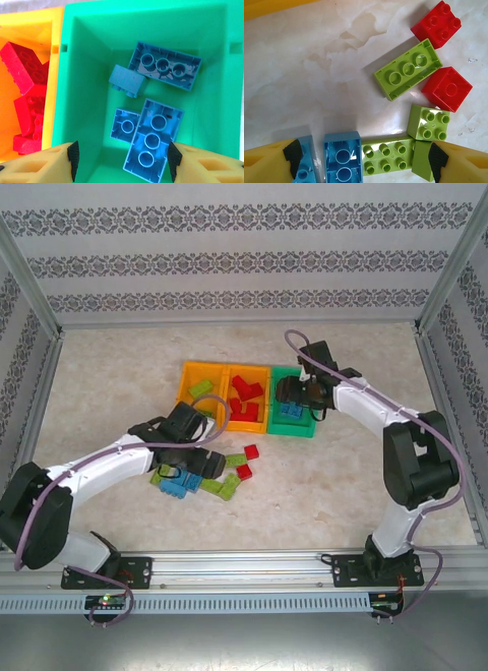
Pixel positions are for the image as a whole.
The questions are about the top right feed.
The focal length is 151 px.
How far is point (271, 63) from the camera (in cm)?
13.3
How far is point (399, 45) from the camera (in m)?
0.15
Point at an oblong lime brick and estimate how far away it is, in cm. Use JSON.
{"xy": [387, 156], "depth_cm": 14.2}
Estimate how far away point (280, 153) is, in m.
0.07
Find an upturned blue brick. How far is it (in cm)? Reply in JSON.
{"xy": [342, 158], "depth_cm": 13.2}
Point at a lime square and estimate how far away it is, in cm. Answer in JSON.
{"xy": [429, 122], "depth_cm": 14.3}
